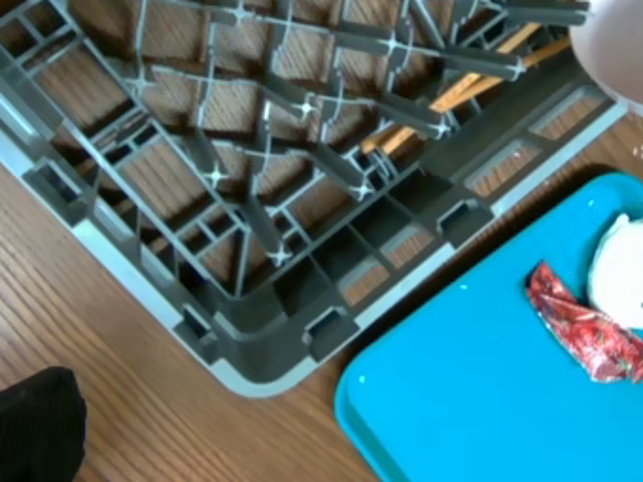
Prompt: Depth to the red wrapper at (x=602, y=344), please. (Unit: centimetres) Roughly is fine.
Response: Maybe 51 centimetres.

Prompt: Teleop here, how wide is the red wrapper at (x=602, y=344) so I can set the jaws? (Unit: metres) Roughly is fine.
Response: Probably around 0.04 metres.

